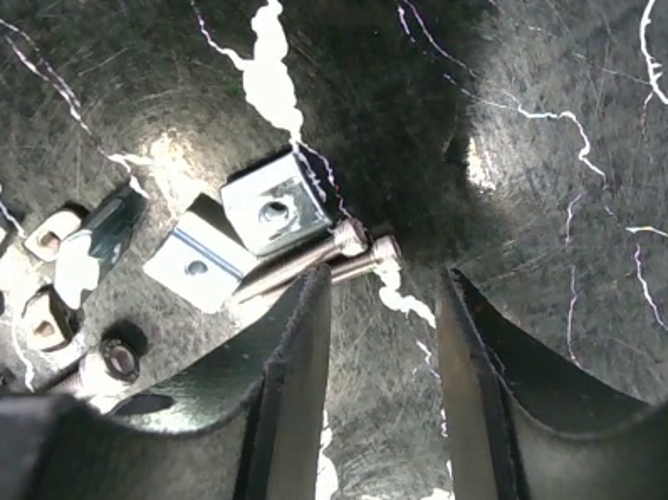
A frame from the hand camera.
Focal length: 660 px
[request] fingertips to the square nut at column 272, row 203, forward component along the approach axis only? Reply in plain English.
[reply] Counting only the direction the gripper points, the square nut at column 272, row 203 is ahead of the jaw tips by 13 mm.
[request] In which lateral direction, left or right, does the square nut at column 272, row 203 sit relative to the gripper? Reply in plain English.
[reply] The side of the gripper that the square nut at column 272, row 203 is on is the left.
